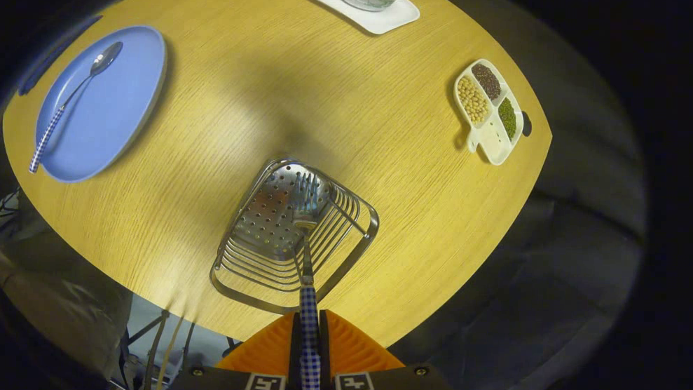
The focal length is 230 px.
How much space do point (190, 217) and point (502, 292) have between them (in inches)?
29.04

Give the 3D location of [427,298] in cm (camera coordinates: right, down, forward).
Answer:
(14.8, 19.6, 34.2)

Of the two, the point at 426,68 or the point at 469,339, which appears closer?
the point at 426,68

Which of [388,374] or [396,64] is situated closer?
[388,374]

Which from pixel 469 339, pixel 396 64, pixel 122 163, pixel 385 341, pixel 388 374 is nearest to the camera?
pixel 388 374

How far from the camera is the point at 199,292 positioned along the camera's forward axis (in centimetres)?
20.7

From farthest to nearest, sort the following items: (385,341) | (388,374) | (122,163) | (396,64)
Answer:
(385,341) > (396,64) > (122,163) > (388,374)

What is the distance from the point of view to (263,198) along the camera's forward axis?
207mm

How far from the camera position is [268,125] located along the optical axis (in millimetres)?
195

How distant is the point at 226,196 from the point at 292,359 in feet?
0.573

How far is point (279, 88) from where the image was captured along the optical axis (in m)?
0.189

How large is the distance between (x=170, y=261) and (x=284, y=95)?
0.234 meters

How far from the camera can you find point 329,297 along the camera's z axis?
0.268m

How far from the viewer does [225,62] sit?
163mm

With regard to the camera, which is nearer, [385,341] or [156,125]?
[156,125]

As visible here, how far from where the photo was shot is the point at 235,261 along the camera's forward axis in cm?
21.6

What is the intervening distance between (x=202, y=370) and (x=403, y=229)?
26.0 cm

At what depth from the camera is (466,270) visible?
1.161 feet

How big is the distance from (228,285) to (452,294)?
1.253 feet

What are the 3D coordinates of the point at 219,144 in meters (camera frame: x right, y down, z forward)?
(-0.113, -0.057, 0.184)

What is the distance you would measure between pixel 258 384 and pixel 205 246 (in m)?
0.192

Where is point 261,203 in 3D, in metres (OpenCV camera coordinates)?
(-0.080, 0.008, 0.207)

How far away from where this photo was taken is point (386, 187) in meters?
0.251
